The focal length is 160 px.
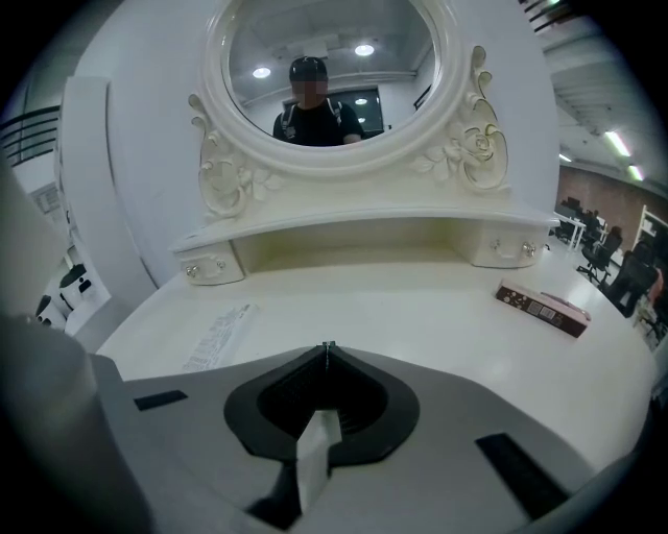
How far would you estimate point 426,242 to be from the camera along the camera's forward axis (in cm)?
28.4

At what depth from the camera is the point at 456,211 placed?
0.156 m

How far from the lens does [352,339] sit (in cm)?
13.8

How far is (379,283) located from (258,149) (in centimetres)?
31.6

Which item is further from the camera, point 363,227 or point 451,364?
point 363,227

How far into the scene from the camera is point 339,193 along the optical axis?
0.277 meters

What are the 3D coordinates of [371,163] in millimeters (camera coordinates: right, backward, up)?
(68, -234, 179)

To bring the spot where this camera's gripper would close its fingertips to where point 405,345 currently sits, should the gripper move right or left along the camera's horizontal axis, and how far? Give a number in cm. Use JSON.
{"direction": "right", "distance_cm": 7.2}

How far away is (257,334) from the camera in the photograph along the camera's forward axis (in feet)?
0.513

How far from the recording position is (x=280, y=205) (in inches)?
11.90

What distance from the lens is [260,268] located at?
11.58 inches

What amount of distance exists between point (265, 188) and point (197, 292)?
0.809 ft

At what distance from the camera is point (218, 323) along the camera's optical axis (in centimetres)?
15.8

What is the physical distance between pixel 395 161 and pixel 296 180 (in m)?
0.180

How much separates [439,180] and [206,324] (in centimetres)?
44.3

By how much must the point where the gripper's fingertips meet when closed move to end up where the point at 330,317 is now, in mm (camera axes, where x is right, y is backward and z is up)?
(7, -60, 0)

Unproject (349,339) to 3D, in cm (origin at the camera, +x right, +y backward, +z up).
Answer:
(1.7, -13.9, -6.5)

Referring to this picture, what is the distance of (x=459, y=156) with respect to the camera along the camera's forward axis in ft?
0.659

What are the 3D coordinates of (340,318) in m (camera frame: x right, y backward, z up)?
(0.011, -0.163, -0.053)

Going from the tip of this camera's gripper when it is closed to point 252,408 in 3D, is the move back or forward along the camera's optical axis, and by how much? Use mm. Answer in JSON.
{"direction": "back", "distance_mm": 65}

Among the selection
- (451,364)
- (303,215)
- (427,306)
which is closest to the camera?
(451,364)

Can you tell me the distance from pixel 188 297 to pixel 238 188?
0.801ft

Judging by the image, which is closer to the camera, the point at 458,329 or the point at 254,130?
the point at 458,329

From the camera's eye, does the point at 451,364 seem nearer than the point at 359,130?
Yes

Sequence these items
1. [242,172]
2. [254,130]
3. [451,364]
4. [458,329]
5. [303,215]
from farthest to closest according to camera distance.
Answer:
[242,172], [254,130], [303,215], [458,329], [451,364]

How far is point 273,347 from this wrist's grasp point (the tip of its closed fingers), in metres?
0.063

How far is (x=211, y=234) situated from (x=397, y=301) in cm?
31.0
